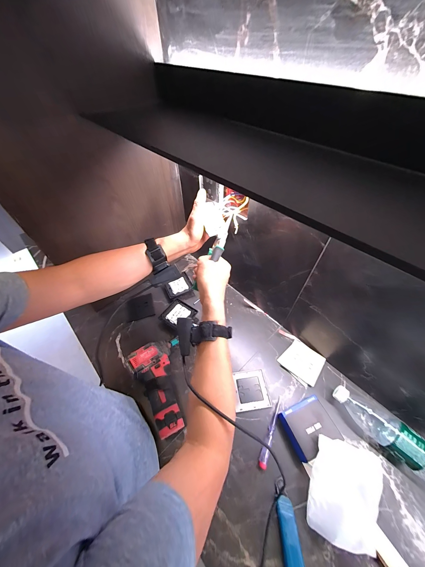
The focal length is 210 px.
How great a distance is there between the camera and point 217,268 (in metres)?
0.428

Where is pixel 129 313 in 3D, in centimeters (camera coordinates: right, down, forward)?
(-25.9, 9.5, 64.3)

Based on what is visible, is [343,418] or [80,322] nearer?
[343,418]

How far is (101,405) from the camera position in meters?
0.342

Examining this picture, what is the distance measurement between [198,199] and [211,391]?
0.374 meters

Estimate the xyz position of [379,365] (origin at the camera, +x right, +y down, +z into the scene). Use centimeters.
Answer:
(34.4, 17.1, 42.5)

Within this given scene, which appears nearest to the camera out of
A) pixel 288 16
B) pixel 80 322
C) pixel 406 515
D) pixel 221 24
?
pixel 288 16

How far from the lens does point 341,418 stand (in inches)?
18.41

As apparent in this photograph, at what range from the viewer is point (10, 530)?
0.140 metres

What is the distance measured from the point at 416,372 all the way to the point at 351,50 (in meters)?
0.496

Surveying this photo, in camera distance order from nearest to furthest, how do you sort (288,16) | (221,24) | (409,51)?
(409,51), (288,16), (221,24)

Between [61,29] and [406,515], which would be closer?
[61,29]

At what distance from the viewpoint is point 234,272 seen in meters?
0.632

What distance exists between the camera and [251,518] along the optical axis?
36.9 cm

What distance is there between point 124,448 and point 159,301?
392mm

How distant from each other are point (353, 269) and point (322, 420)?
320 millimetres

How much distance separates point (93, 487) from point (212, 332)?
0.752ft

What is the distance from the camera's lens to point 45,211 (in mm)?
435

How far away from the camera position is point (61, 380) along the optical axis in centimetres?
28.8

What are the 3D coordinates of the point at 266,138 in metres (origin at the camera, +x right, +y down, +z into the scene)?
(0.080, -0.213, 0.305)

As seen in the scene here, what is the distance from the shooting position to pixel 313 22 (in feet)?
0.764

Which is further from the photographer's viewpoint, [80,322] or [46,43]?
[80,322]

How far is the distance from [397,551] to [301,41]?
0.760 meters
